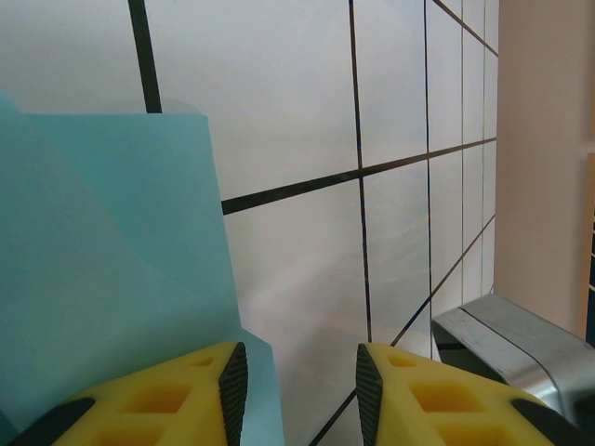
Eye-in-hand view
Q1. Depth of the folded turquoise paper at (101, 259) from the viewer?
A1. I'd estimate 0.074 m.

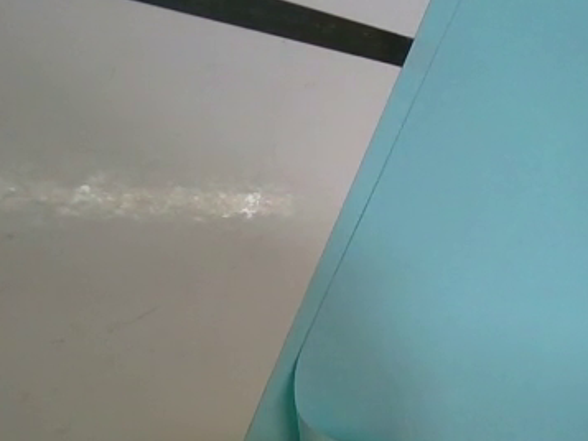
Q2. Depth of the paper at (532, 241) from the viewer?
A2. I'd estimate 0.106 m.

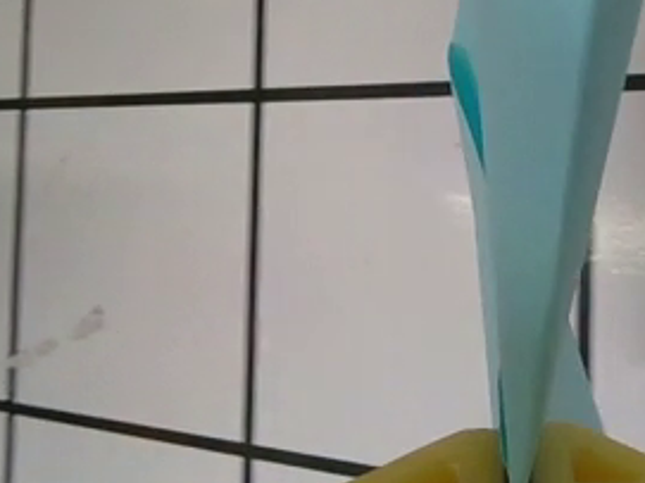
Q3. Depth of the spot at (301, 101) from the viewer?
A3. I'd estimate 0.265 m.

